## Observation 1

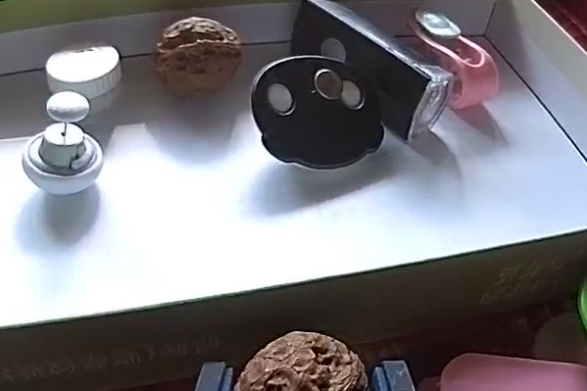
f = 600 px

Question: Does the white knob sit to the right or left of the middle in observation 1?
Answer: Left.

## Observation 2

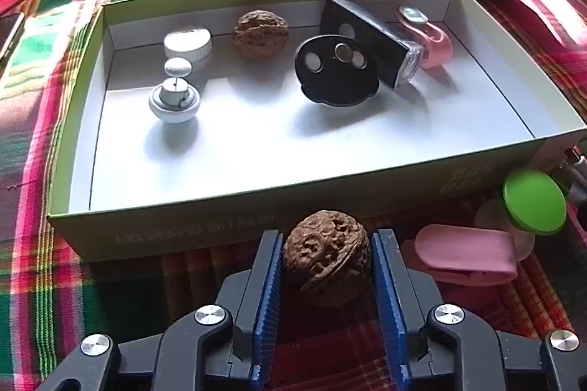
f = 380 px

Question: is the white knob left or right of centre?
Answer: Left.

